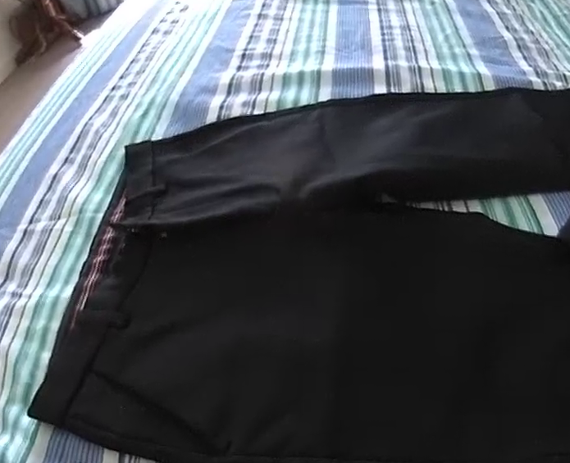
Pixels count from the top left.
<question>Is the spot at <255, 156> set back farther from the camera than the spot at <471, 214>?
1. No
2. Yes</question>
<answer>2</answer>
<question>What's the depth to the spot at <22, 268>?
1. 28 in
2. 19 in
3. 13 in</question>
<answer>2</answer>
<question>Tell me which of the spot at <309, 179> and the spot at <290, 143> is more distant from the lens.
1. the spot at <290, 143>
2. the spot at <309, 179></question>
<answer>1</answer>
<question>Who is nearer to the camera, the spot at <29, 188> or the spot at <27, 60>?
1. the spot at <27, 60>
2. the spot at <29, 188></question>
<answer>2</answer>
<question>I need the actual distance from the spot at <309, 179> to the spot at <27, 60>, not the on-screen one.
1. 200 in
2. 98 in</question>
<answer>2</answer>
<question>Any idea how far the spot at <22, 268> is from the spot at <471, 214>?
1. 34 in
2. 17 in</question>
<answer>2</answer>
